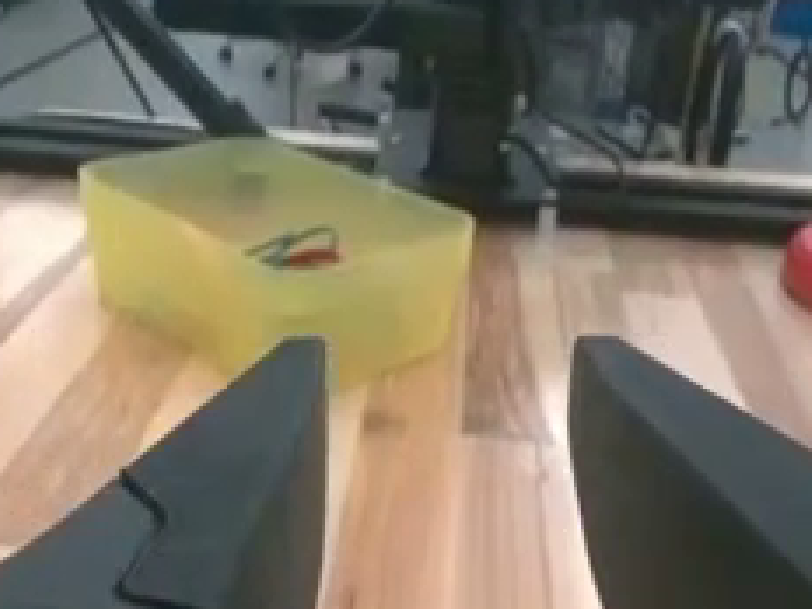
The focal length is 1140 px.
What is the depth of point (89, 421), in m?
0.48
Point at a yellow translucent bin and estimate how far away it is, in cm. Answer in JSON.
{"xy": [225, 190], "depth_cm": 66.9}
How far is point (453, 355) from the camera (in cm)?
56.8
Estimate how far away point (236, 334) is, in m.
0.52
